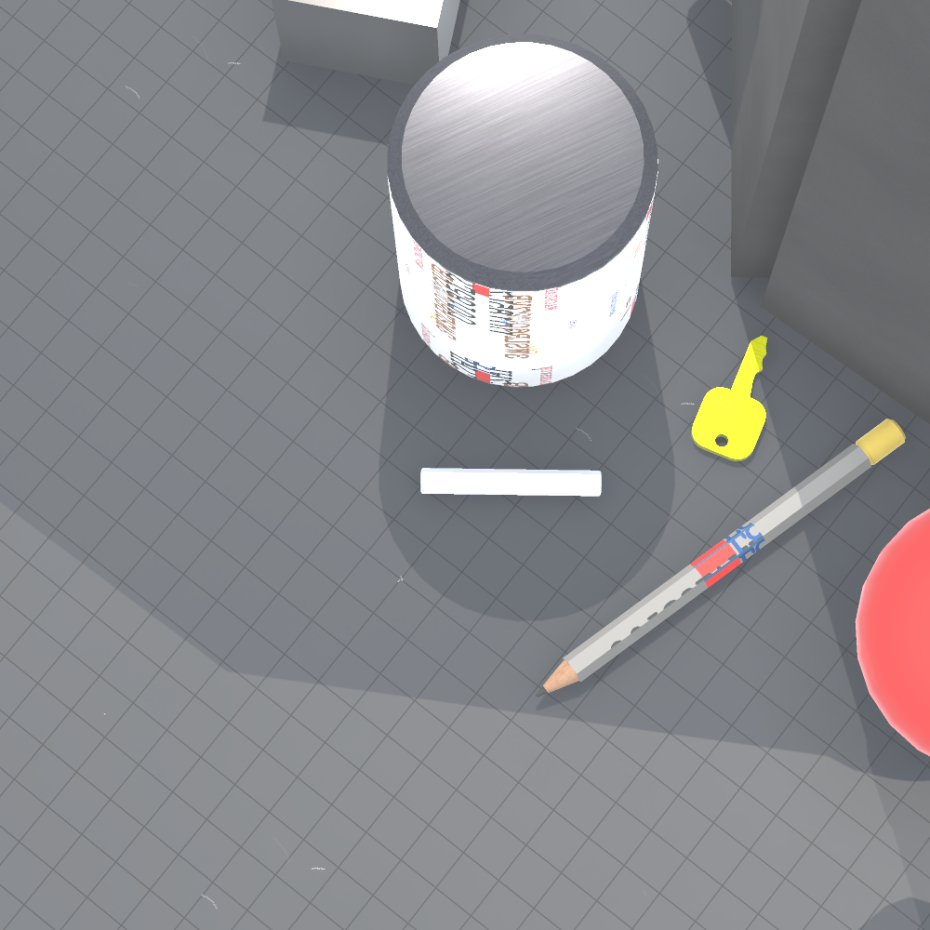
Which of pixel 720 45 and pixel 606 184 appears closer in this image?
pixel 606 184

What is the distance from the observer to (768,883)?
31.58 inches

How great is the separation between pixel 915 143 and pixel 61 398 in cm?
30.1

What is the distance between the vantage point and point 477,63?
74.5 cm

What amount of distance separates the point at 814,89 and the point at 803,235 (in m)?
0.083

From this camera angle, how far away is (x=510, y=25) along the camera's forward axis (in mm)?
865

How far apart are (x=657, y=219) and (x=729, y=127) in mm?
38

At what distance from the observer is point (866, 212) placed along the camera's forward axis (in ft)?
2.351

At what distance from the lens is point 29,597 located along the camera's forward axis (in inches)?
32.45

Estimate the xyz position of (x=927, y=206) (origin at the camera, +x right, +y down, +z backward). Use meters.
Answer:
(0.117, -0.065, -0.686)

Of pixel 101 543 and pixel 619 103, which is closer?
pixel 619 103

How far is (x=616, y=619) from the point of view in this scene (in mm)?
815

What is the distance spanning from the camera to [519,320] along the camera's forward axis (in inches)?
29.99

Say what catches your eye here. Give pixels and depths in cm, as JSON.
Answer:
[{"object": "can", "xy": [521, 207], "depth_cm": 73.5}]

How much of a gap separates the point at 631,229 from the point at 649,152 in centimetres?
2.2

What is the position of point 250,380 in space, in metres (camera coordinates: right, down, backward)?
(-0.066, -0.026, -0.839)

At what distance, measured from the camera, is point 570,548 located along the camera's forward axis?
82.6 centimetres

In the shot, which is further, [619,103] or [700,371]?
[700,371]
